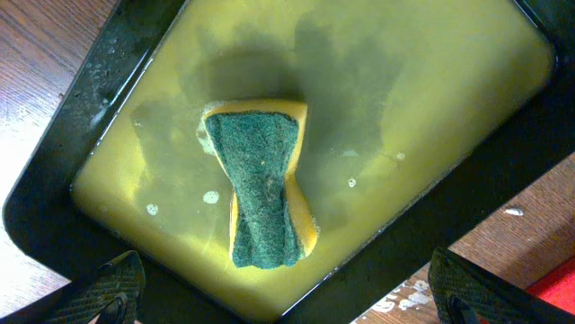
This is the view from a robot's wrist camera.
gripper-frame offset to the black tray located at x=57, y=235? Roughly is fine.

Left 14 cm, down 4 cm and forward 6 cm

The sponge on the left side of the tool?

Yes

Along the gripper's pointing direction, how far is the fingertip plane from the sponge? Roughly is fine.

~6 cm

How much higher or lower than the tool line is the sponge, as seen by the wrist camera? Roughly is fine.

Up 3 cm

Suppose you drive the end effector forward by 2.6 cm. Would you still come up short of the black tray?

Yes

